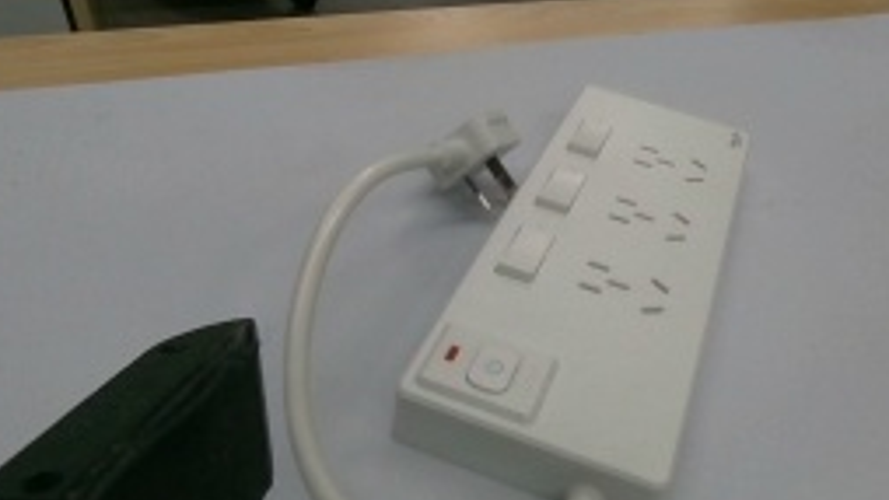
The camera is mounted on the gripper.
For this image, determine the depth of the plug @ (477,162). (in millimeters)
311 millimeters
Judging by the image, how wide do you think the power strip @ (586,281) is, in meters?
0.08 meters
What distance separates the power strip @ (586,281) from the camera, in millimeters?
272 millimeters
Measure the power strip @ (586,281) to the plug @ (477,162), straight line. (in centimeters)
8 centimeters
